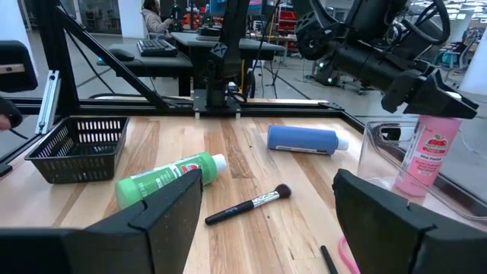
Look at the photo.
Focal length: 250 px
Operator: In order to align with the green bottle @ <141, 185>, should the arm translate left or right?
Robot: Left.
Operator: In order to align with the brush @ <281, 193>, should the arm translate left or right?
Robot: Right.
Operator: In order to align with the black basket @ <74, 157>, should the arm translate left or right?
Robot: Left.
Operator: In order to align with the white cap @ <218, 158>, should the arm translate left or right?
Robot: Left.
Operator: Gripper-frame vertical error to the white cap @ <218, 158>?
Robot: Down: 11.6 centimetres.
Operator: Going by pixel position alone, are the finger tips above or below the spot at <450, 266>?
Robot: Above.
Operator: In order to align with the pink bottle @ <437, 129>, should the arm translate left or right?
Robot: Right.
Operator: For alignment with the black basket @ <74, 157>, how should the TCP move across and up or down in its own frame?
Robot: Left: 24.4 centimetres and down: 8.9 centimetres.
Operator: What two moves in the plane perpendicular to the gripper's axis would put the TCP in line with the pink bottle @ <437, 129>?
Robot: Right: 26.4 centimetres and down: 5.6 centimetres.
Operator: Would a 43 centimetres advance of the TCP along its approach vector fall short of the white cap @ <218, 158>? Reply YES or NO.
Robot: NO.
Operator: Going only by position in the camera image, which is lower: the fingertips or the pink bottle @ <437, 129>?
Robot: The fingertips.
